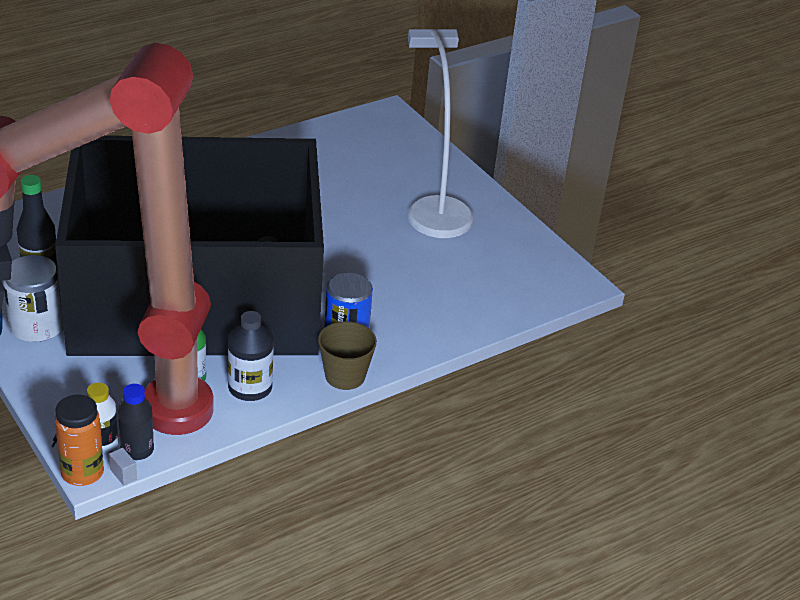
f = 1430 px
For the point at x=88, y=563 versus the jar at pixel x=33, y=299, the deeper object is the point at x=88, y=563.
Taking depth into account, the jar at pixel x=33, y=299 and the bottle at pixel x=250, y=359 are 0.36 metres apart.
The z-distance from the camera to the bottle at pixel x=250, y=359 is 2.16 metres.
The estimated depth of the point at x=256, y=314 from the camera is 2.16 metres.
